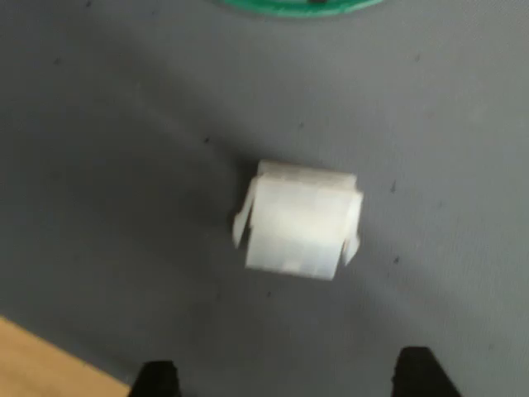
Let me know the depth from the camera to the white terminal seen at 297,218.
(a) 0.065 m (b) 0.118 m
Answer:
b
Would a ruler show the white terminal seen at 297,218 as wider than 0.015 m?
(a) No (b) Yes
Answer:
b
